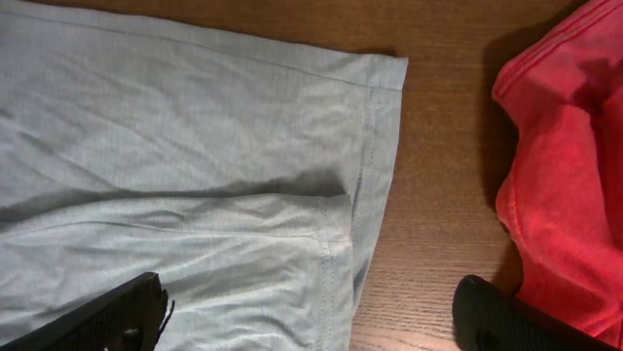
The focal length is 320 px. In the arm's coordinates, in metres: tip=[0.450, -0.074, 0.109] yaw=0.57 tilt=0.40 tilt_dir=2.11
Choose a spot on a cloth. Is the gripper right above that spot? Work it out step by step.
Cloth: pixel (557, 89)
Where the gripper would land: (307, 224)
Error right in the picture ≈ 0.145 m
Error up in the picture ≈ 0.083 m
Picture right, in the arm's axes = (cos(yaw), sin(yaw)) = (cos(0.57), sin(0.57)) = (0.842, 0.540)
Picture up, in the arm's axes = (-sin(yaw), cos(yaw)) = (-0.540, 0.842)
Move = error right · picture right + error up · picture up = 0.145 · (0.842, 0.540) + 0.083 · (-0.540, 0.842) = (0.077, 0.148) m
New position = tip + move = (0.450, -0.074) + (0.077, 0.148) = (0.527, 0.074) m
Distance to move = √(0.077² + 0.148²) = 0.167 m
Lined up (within 0.02 m)? 0.167 ≥ 0.02, so no
